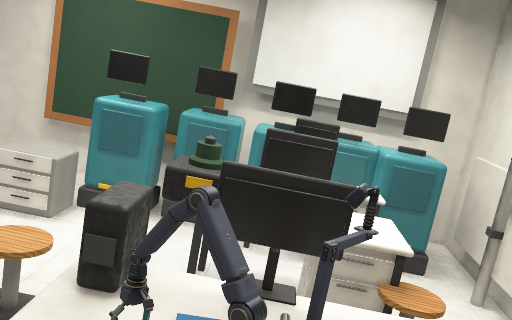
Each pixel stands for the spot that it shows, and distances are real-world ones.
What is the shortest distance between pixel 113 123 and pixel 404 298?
3213 mm

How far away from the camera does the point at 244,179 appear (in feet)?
7.191

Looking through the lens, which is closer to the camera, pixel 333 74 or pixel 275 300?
pixel 275 300

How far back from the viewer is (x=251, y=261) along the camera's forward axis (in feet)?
14.922

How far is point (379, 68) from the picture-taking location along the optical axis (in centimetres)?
571.8

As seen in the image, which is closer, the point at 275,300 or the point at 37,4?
the point at 275,300

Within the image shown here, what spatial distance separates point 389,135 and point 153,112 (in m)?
2.896

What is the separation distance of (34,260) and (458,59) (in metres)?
4.988

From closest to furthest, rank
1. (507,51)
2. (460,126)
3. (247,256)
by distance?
(247,256), (507,51), (460,126)

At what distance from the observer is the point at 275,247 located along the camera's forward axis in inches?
87.74

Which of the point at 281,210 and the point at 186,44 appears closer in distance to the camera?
the point at 281,210

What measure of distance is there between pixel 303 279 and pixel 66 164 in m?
2.557

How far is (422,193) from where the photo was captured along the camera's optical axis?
483.1 cm

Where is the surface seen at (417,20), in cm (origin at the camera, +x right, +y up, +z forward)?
(184.7, 159.5, 559.5)

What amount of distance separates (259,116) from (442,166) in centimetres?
227.8

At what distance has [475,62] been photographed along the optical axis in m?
5.796

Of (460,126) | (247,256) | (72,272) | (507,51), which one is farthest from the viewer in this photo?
(460,126)

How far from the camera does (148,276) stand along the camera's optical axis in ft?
7.306

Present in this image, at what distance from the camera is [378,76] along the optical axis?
5735 mm

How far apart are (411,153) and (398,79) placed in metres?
1.131

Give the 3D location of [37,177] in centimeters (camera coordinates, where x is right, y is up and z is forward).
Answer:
(-203.7, -16.3, 456.1)

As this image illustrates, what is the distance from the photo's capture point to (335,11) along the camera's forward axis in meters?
5.638

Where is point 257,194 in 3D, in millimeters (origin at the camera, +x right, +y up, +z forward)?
(7, -154, 2189)
